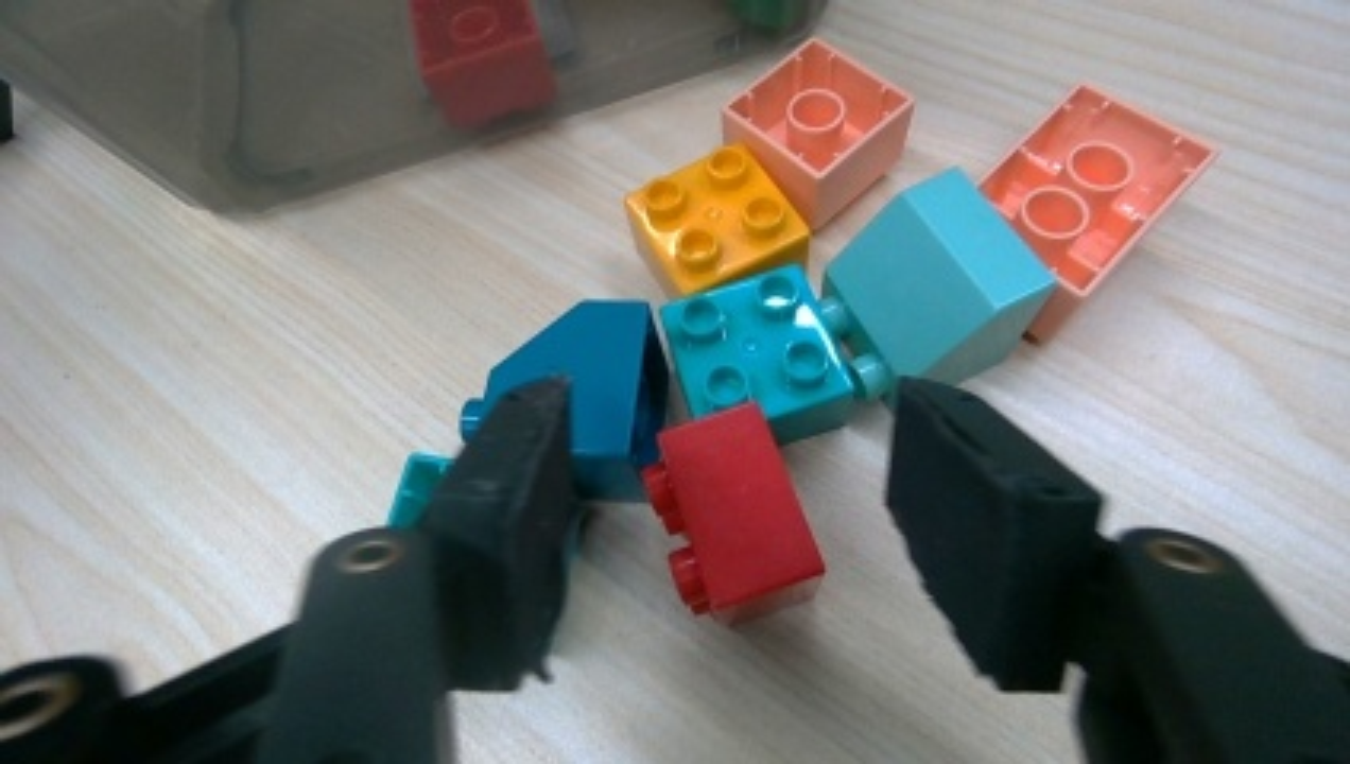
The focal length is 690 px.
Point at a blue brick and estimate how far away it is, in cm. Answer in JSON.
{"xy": [581, 374], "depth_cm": 12.9}
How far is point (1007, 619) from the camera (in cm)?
7.2
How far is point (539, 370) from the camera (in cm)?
13.0
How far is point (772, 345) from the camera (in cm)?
13.9
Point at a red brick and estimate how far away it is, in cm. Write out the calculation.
Position in the image: (479, 55)
Opposite edges: (421, 68), (543, 44)
Apparent size = √((543 - 421)² + (68 - 44)²) = 124 px
True size ≈ 3.0 cm
Depth = focal length · true size / apparent size = 690 · 3.0 / 124 = 16.7 cm
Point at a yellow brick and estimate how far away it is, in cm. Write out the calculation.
Position in the image: (717, 218)
Opposite edges: (646, 260), (784, 194)
Apparent size = √((784 - 646)² + (260 - 194)²) = 153 px
True size ≈ 3.4 cm
Depth = focal length · true size / apparent size = 690 · 3.4 / 153 = 15.3 cm
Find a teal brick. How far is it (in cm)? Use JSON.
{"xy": [759, 348], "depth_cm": 13.9}
